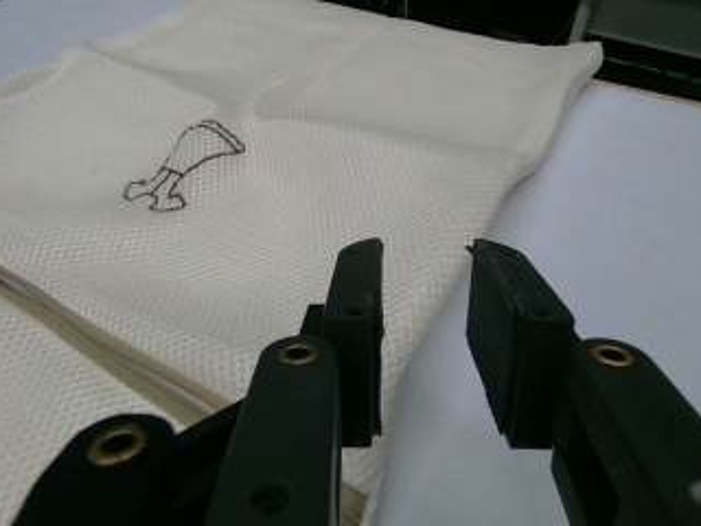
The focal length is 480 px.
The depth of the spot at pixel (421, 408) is 0.193 m.
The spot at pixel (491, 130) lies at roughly 0.319 m from the camera.
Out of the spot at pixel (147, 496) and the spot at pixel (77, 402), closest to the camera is the spot at pixel (147, 496).
